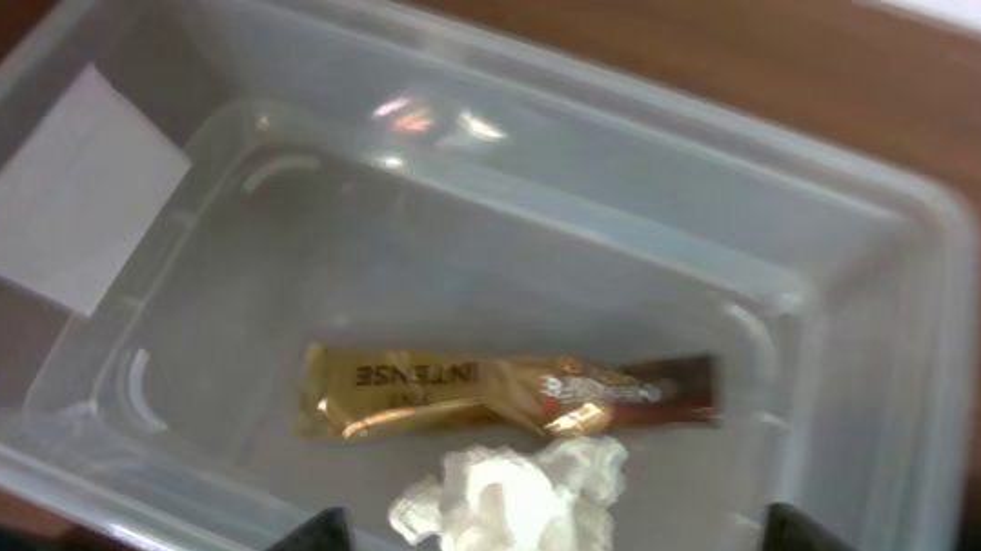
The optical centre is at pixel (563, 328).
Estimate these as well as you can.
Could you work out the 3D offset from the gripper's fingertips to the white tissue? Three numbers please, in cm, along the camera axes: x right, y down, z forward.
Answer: [-1.5, 2.6, 9.8]
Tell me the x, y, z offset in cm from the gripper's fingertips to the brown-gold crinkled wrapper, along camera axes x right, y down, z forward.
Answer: [-7.7, -0.7, 15.3]
